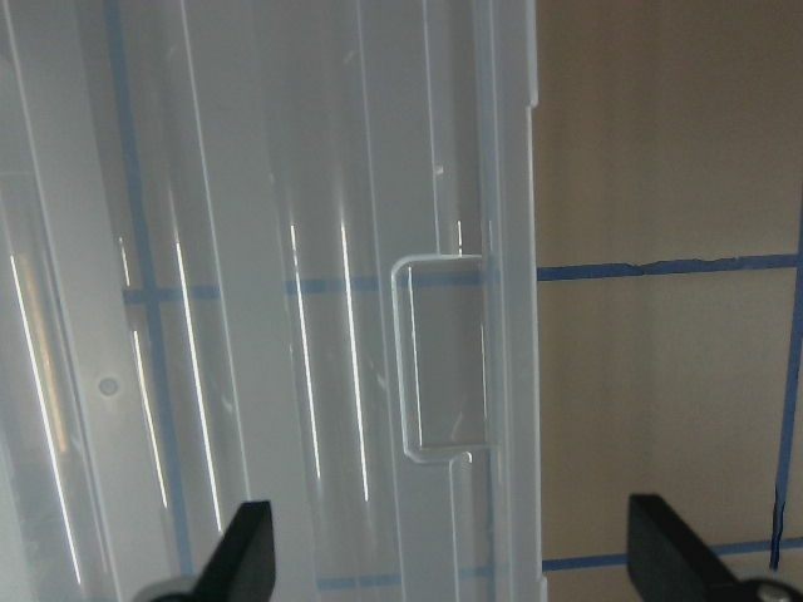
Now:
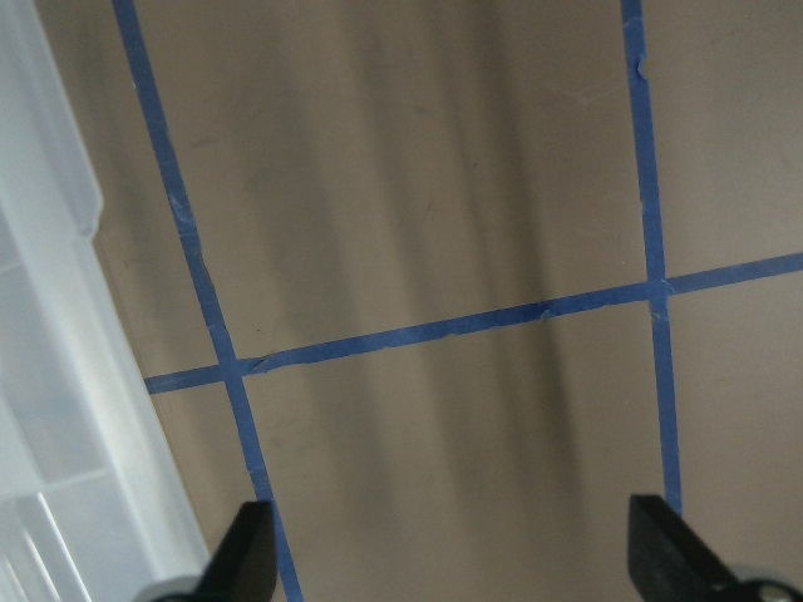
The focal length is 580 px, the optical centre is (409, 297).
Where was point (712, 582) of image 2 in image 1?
on the gripper
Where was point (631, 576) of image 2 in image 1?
on the gripper
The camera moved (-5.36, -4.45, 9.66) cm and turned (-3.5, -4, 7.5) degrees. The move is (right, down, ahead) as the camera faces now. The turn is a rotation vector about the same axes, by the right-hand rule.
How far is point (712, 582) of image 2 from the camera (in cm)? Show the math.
Match in image 1: it moves with the camera, so can't triangulate
Depth by eye ≈ 11.0 cm
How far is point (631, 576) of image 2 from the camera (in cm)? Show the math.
Match in image 1: it moves with the camera, so can't triangulate
Depth by eye ≈ 14.5 cm
